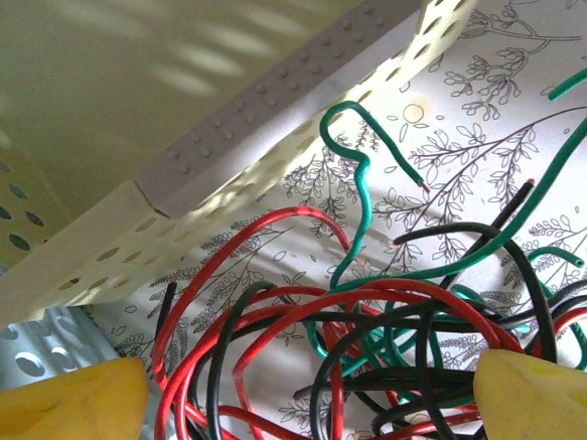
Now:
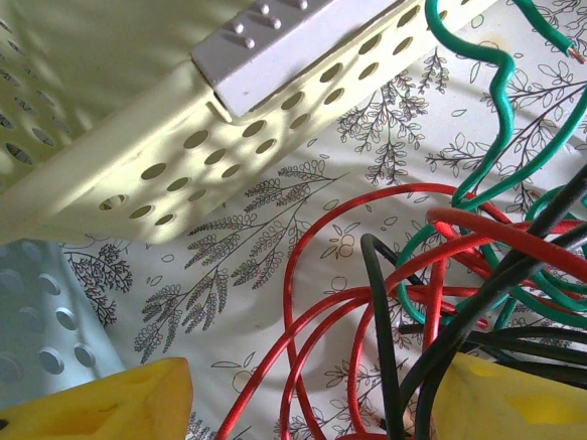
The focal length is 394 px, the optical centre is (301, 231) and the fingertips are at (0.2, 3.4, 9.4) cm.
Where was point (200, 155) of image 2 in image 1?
[151, 235]
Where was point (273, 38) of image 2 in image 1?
[203, 165]
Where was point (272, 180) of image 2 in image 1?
[225, 234]
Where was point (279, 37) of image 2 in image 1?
[208, 165]
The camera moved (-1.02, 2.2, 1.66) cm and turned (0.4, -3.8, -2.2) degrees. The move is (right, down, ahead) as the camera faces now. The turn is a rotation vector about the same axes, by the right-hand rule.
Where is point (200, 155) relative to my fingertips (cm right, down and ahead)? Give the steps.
Match in image 1: (151, 235)
Lens distortion: small
With the camera's turn undone = (151, 235) rotated by (-0.4, 3.8, 2.2) degrees = (180, 232)
Shift in y = 232 - 155 = 77 px
Pixels from centre = 232 - 231 = 1 px
Depth = (focal length * move down - pixels from centre * move ahead) / shift = (394 * 2.2 - 1 * 1.66) / 77 = (866.8 - 1.66) / 77 = 865.14 / 77 = 11.2 cm
Right of the camera = (x - centre x) * depth / focal length = (200 - 301) * 11.2 / 394 = -2.9 cm
Down from the camera = (y - centre y) * depth / focal length = (155 - 231) * 11.2 / 394 = -2.2 cm
From the fingertips = (right, down, depth) - fingertips = (-2.9, -2.2, 11.2) - (0.2, 3.4, 9.4) = (-3.1, -5.6, 1.8) cm
Is that point where the fingertips would close? no
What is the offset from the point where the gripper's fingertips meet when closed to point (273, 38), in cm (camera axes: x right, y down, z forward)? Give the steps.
Match in image 1: (203, 165)
Lens distortion: small
With the camera's turn undone = (203, 165) rotated by (-0.4, 3.8, 2.2) degrees = (233, 166)
Shift in y = 166 - 38 = 128 px
Pixels from centre = 166 - 231 = -65 px
Depth = (focal length * move down - pixels from centre * move ahead) / shift = (394 * 2.2 - (-65) * 1.66) / 128 = (866.8 - (-107.9)) / 128 = 974.7 / 128 = 7.6 cm
Right of the camera = (x - centre x) * depth / focal length = (273 - 301) * 7.6 / 394 = -0.5 cm
Down from the camera = (y - centre y) * depth / focal length = (38 - 231) * 7.6 / 394 = -3.7 cm
From the fingertips = (right, down, depth) - fingertips = (-0.5, -3.7, 7.6) - (0.2, 3.4, 9.4) = (-0.7, -7.1, -1.8) cm
Is that point where the fingertips would close? no
